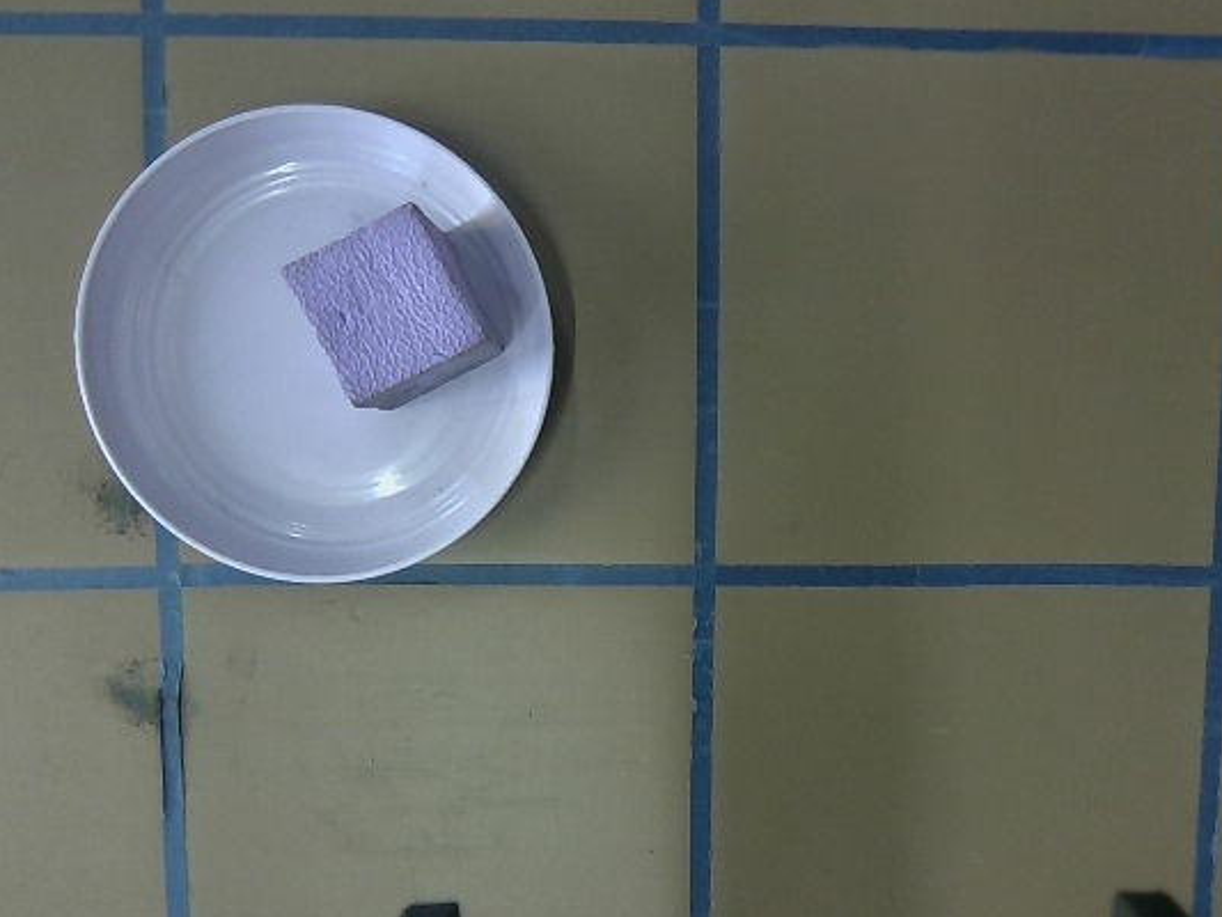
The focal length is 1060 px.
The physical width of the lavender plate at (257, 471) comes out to 19.8 cm.
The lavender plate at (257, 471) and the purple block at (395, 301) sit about 11.7 cm from each other.
